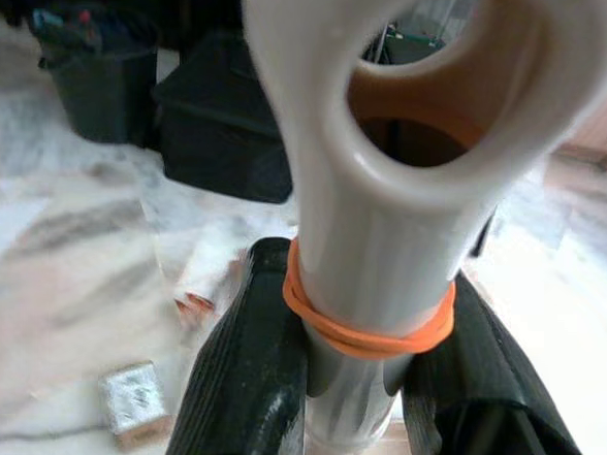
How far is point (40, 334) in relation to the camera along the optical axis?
2.525 ft

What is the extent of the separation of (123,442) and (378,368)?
2.383ft

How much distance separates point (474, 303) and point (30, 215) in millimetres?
1043

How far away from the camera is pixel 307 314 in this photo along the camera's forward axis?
0.194 feet

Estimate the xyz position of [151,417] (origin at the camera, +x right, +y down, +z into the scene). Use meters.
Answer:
(-0.247, 0.309, 0.677)

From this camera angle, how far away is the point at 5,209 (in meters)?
0.91

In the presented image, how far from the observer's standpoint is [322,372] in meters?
0.07

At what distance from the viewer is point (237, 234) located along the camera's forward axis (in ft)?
3.25

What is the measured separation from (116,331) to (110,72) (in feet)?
1.86

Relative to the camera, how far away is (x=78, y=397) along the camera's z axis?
2.331 ft

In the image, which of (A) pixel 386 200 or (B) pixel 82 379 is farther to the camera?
(B) pixel 82 379

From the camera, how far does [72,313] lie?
0.80 metres

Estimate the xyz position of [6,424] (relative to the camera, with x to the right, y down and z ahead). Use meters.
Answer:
(-0.470, 0.312, 0.667)

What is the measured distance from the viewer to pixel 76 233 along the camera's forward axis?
0.91 m

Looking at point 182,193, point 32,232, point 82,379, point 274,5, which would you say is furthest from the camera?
point 182,193

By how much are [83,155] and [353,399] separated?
113.8 centimetres

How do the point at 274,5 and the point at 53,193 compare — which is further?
the point at 53,193

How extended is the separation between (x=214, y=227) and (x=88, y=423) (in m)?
0.47

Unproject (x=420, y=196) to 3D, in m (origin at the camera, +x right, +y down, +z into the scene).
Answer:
(0.014, -0.004, 0.049)

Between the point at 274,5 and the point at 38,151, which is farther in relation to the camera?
the point at 38,151

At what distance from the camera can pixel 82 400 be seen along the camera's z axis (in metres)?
0.71

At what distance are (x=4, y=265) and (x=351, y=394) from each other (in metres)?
0.98

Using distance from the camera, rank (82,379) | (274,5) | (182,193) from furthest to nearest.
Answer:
(182,193), (82,379), (274,5)
